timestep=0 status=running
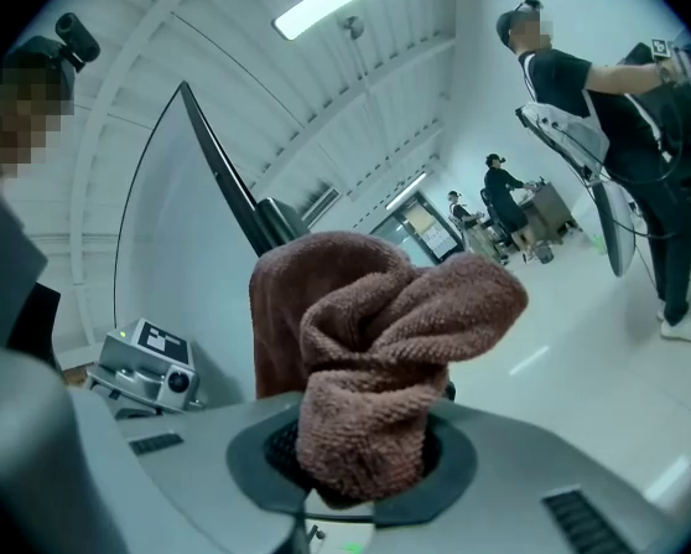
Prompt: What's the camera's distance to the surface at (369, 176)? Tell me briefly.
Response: Maybe 3.33 metres.

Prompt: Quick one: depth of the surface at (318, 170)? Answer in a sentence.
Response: It's roughly 2.45 metres from the lens.

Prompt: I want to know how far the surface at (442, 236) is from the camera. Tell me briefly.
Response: Close to 4.54 metres.

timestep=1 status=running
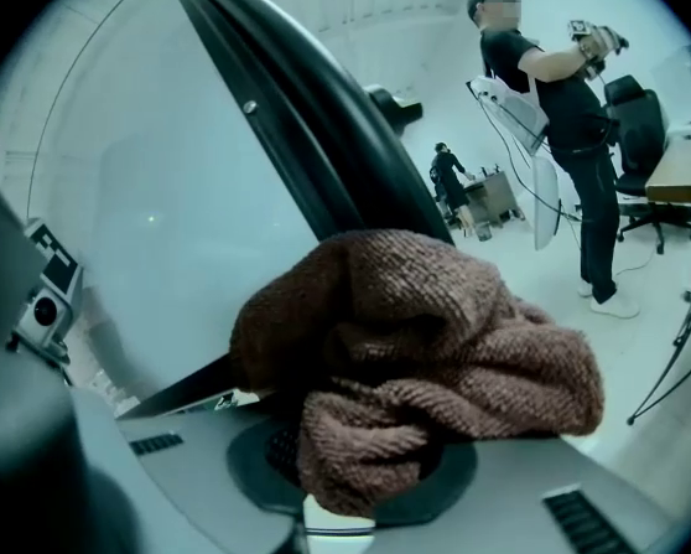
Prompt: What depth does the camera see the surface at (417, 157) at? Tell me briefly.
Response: 3.99 metres, roughly.

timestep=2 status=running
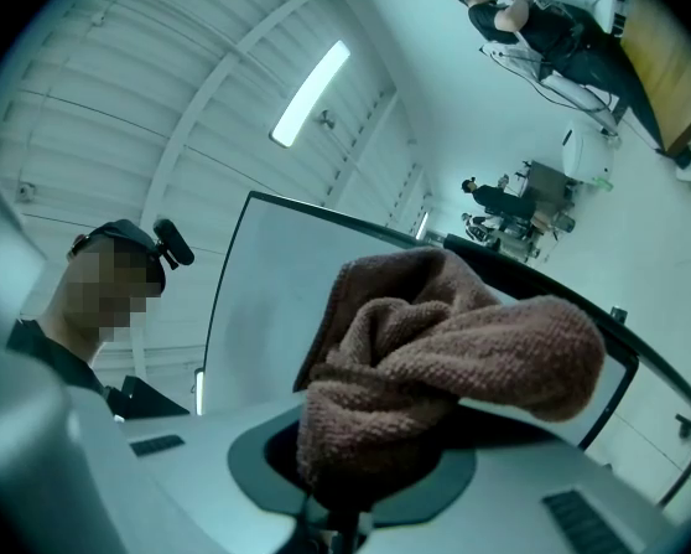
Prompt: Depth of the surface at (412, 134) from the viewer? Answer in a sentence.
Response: The surface at (412, 134) sits about 2.79 metres away.

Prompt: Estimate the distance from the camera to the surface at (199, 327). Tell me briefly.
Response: Somewhere near 1.62 metres.

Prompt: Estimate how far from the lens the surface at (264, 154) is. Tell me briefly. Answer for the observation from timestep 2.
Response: Roughly 1.47 metres from the viewpoint.

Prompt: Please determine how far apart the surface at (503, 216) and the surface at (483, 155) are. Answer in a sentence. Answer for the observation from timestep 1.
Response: That's roughly 1.02 metres.

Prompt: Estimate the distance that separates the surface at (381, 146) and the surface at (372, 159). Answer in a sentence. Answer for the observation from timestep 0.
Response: It comes to 0.27 metres.

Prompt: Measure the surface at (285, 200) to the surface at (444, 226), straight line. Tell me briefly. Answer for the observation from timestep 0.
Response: Straight line: 3.94 metres.

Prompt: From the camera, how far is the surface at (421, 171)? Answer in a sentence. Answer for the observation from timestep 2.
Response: Its depth is about 3.55 metres.

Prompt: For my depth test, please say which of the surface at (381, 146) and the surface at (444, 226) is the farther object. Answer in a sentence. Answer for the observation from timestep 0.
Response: The more distant is the surface at (444, 226).

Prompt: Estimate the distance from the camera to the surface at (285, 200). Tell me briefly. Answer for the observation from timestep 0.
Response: About 2.55 metres.

